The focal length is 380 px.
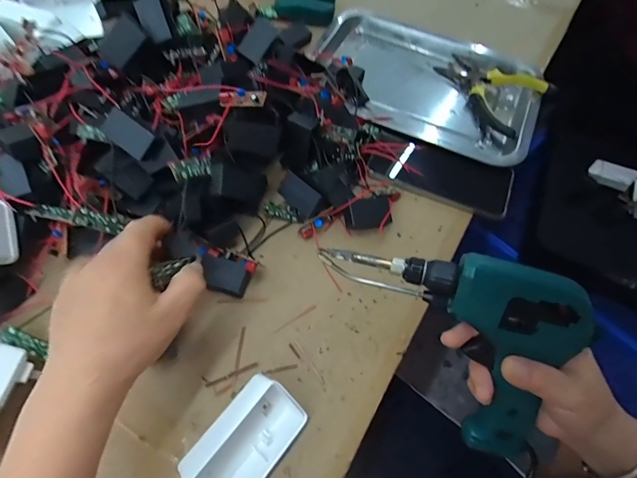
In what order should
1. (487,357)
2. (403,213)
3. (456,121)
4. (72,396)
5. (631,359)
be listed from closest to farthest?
(72,396) < (487,357) < (403,213) < (456,121) < (631,359)

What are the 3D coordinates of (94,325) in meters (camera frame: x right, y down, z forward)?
(-0.130, 0.050, 0.222)

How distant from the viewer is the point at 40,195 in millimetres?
369

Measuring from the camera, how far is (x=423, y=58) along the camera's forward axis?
571mm

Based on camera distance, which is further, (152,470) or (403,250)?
(403,250)

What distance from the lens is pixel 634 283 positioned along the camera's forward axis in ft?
2.313

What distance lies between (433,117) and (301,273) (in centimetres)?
30.5

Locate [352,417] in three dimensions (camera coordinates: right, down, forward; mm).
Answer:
(29, 152, 328)

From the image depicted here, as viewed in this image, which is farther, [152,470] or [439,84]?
[439,84]

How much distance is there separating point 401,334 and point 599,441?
0.160 metres

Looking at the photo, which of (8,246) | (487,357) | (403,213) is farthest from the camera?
(403,213)

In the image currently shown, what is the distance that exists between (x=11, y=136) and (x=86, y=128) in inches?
2.35

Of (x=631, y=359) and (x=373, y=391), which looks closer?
(x=373, y=391)

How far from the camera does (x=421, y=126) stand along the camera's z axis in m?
0.501

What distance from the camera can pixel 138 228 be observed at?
0.882 feet

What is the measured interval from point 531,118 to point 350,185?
0.853 feet

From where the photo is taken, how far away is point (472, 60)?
54.2 cm

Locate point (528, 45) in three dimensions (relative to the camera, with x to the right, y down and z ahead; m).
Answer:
(0.377, -0.348, 0.690)

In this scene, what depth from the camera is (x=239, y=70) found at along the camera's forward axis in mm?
449

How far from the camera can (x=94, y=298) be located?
0.750 ft

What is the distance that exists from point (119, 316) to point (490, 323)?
0.786ft

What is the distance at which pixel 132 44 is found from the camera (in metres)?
0.405

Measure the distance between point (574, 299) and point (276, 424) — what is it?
0.236m
